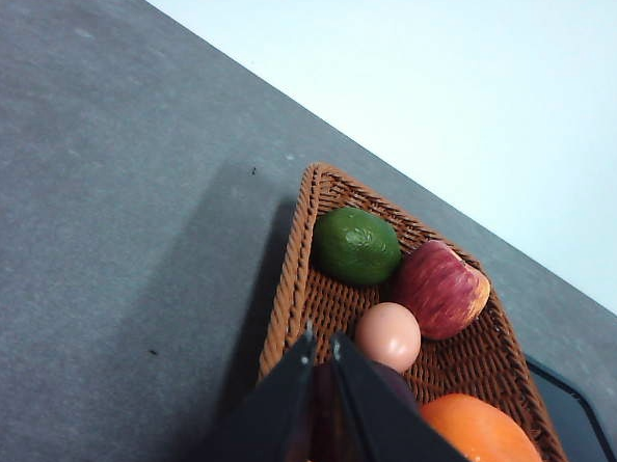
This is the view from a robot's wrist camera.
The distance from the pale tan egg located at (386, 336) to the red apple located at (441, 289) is eight centimetres.
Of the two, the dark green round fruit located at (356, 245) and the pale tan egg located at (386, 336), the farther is the dark green round fruit.
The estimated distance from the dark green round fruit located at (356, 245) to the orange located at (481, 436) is sixteen centimetres.
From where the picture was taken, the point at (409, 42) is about sixty-seven centimetres away.
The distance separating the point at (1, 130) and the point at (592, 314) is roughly eighty-five centimetres.
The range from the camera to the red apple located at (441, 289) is thirty-five centimetres.
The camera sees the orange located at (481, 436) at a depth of twenty-three centimetres.
